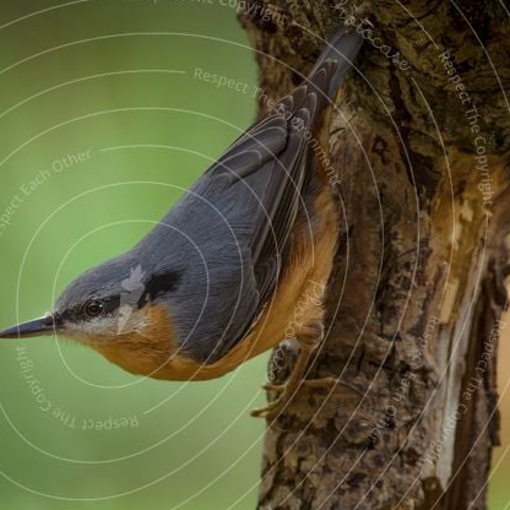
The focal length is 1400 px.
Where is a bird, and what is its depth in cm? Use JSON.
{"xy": [227, 255], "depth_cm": 38.5}
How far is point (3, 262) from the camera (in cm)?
40.4
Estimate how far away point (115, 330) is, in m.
0.372
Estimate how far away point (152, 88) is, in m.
0.415
